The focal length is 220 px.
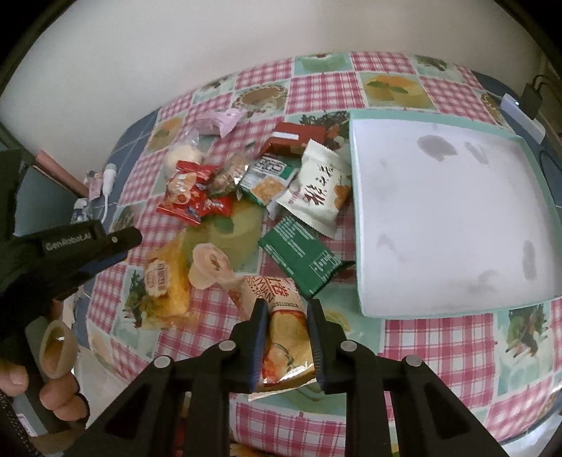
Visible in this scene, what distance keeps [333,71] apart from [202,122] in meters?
0.247

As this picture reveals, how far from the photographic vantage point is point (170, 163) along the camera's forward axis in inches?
10.48

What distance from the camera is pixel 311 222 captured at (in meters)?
0.189

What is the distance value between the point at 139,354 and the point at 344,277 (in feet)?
0.866

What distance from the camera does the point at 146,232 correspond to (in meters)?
0.285

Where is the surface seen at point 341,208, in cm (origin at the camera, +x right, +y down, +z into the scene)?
(5.6, -3.8, 20.5)

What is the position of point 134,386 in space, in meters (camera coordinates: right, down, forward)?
(-0.050, 0.046, 0.048)

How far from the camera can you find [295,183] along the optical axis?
0.616 ft

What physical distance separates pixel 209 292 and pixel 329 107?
0.292 meters

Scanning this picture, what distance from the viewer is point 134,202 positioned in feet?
1.083

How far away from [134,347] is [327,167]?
32.1 centimetres

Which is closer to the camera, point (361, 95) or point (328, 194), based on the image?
point (328, 194)

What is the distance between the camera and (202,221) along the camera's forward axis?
254 millimetres

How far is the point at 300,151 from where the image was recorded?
22.0cm

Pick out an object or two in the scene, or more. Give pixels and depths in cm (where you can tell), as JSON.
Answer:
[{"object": "shallow teal box", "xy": [449, 218], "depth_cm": 16.5}, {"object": "pink jelly cup", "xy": [208, 266], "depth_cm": 19.3}, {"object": "checked tablecloth", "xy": [438, 337], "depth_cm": 13.7}, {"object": "dark green packet", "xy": [301, 256], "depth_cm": 17.6}, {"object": "power adapter", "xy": [531, 101]}, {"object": "yellow packet", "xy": [168, 285], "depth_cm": 19.1}]

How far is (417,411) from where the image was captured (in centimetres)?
4.1

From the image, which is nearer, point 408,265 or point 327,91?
point 408,265

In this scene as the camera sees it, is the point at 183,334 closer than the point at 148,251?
Yes
